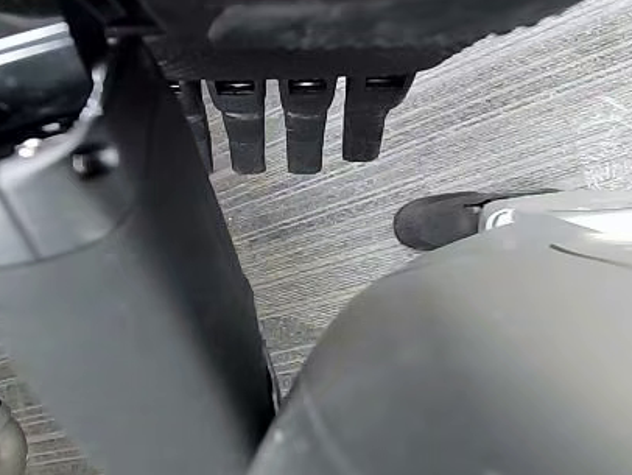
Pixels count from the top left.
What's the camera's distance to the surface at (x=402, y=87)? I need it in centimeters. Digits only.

11.6

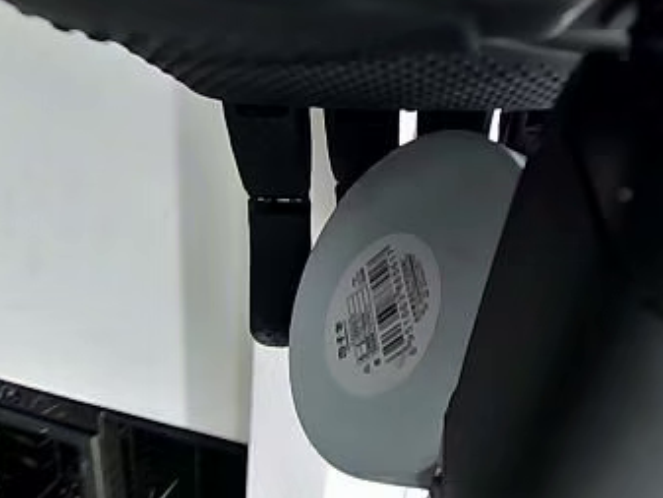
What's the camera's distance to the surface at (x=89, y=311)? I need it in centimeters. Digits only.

31.5

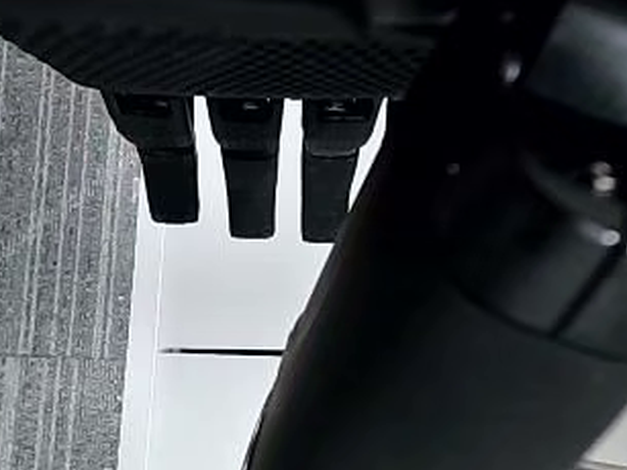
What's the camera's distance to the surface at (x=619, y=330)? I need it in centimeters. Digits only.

4.3

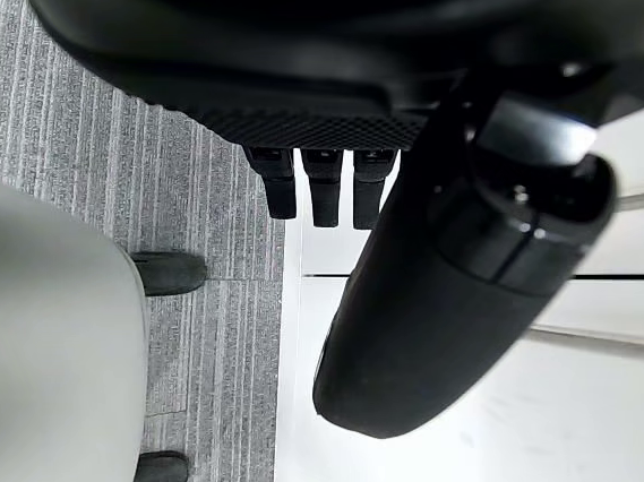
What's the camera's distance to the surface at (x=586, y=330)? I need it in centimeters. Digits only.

15.8

